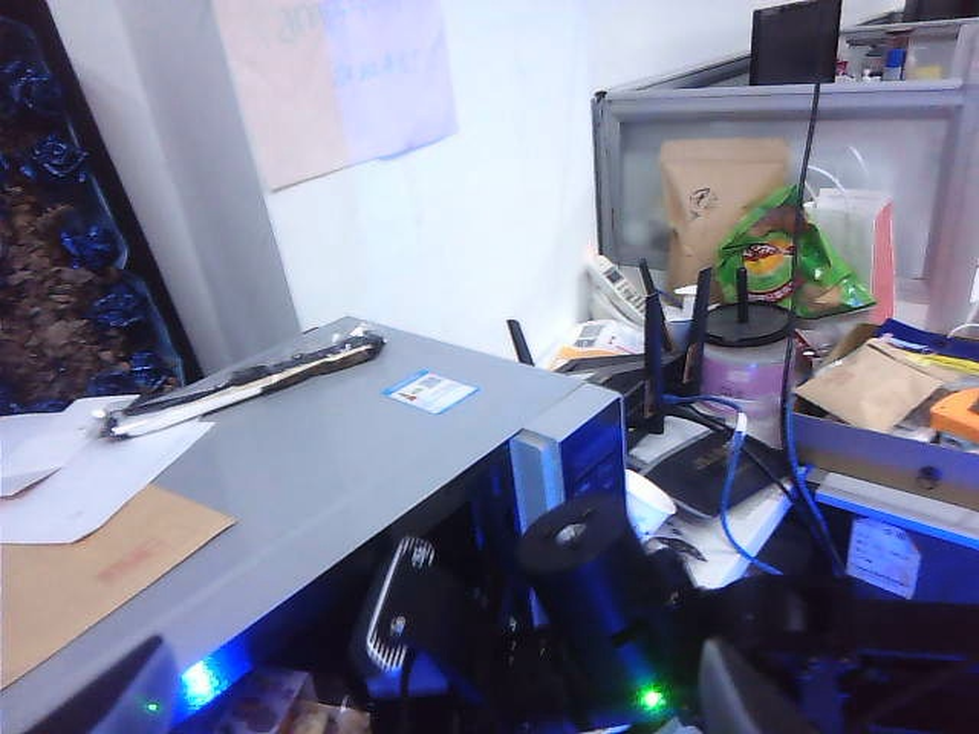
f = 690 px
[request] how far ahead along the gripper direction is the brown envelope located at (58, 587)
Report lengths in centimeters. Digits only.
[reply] 20.0
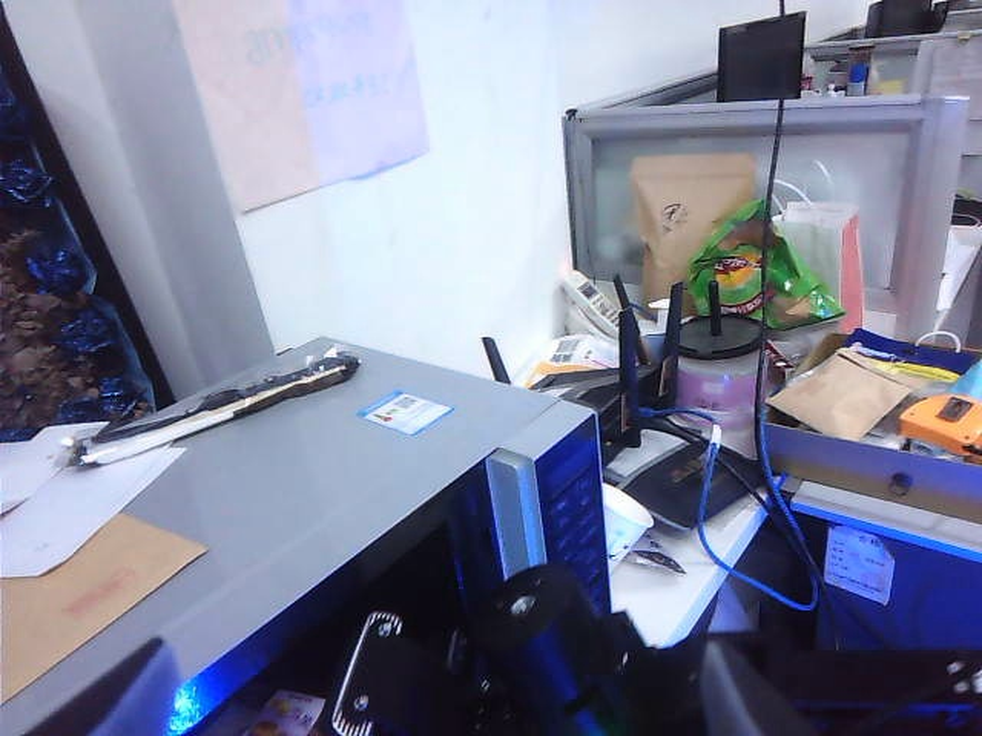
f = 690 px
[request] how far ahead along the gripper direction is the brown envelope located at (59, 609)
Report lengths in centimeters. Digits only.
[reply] 19.4
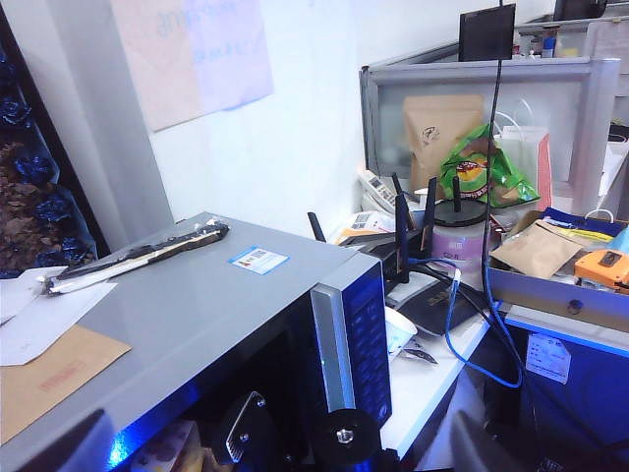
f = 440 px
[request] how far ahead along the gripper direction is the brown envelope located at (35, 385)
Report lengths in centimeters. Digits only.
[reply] 19.5
